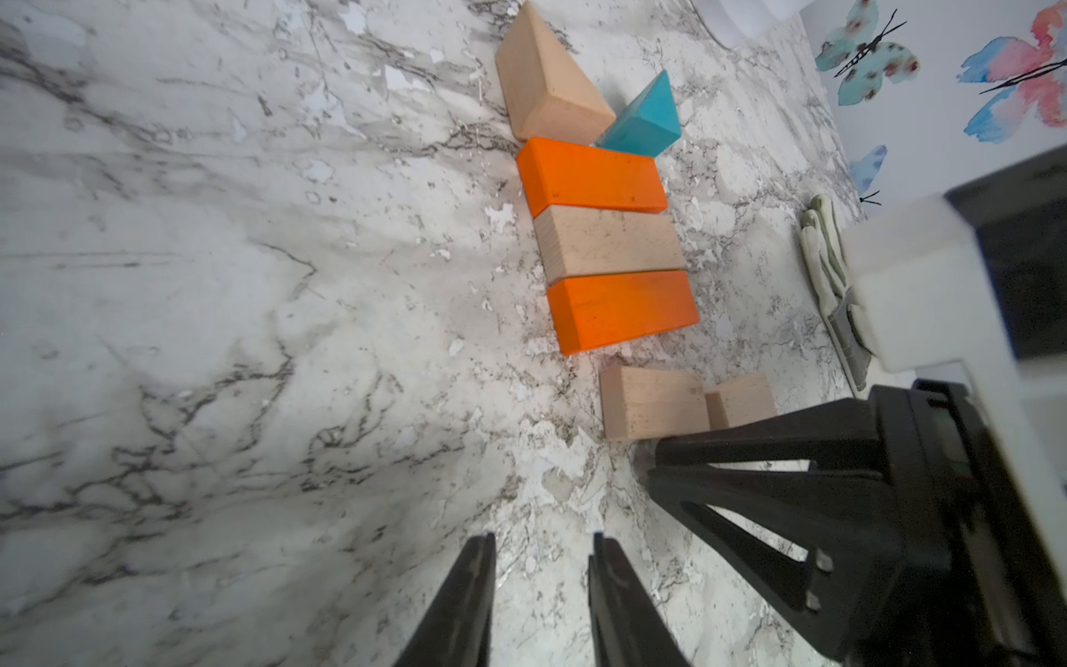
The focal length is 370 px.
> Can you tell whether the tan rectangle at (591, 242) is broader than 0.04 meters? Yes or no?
no
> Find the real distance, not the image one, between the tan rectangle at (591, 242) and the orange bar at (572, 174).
roughly 0.030 meters
